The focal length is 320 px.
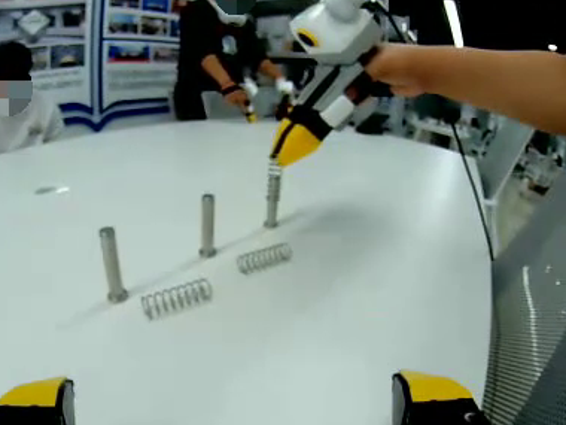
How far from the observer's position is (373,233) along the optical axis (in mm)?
383

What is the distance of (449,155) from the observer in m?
1.26

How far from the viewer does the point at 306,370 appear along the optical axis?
177mm

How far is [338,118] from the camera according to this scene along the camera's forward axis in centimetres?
29.5

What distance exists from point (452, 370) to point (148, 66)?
272.0 centimetres

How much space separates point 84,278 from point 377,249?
0.30m

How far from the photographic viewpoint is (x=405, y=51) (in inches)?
11.27

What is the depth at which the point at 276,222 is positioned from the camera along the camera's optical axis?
1.192 feet

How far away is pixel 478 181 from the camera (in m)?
0.82

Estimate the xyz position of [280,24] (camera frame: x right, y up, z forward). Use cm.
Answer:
(5.8, 204.1, 301.7)

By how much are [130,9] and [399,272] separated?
262.6 centimetres

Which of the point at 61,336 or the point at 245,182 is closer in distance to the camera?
the point at 61,336

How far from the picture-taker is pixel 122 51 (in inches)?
78.45

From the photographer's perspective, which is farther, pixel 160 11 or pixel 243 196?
pixel 160 11

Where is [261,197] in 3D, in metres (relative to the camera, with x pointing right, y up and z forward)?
(-0.031, 0.022, 0.459)

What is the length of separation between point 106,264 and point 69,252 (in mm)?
105

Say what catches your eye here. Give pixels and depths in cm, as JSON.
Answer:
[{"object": "wall posters", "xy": [27, 33], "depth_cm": 131.2}]

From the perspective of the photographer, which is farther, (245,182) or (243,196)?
(245,182)
